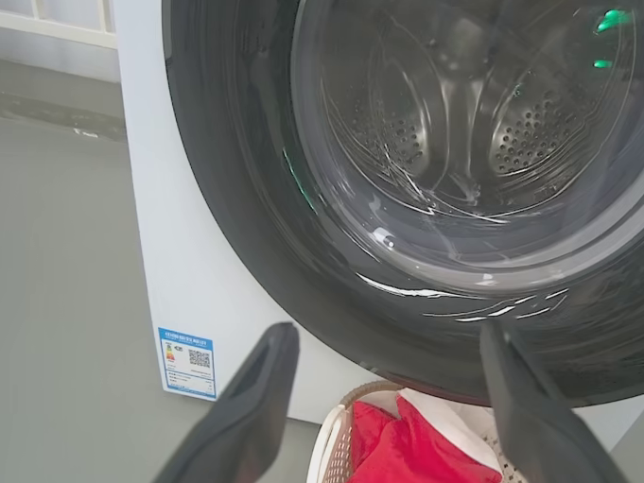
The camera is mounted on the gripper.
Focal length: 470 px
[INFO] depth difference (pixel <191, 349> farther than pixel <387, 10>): 21.7 centimeters
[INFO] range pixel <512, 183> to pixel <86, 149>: 114.0 centimeters
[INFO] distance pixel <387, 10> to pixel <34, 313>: 72.4 centimeters
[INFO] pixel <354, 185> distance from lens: 46.4 centimeters
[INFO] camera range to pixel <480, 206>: 45.5 centimeters
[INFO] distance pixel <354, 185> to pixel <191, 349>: 31.3 centimeters
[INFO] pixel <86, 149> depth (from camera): 125.4 centimeters
